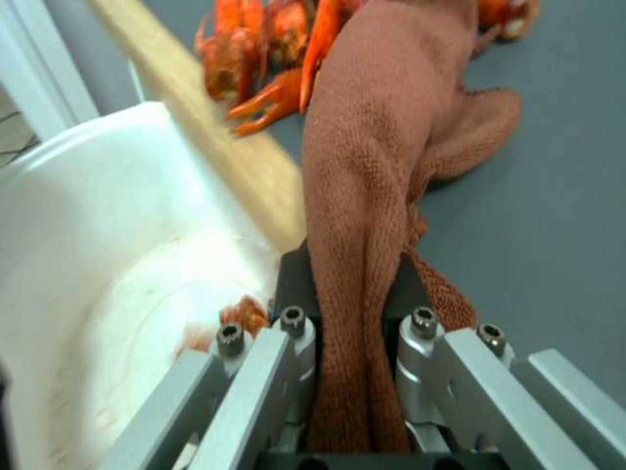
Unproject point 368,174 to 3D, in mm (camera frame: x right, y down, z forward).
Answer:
(18, -16, 107)

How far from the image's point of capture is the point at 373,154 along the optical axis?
0.351 feet

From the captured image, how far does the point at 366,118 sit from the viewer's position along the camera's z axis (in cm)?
11.2

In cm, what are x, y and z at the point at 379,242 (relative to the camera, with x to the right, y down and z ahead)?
(2.1, 0.1, 10.3)

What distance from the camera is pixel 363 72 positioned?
12.2cm

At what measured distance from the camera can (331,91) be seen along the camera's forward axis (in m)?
0.121

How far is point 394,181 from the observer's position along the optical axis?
4.28 inches

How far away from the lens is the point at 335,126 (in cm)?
11.2

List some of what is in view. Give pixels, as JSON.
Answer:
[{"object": "rust-red cloth", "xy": [358, 274]}]

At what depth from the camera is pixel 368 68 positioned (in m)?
0.123

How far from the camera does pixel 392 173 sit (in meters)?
0.110

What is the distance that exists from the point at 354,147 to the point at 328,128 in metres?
0.012
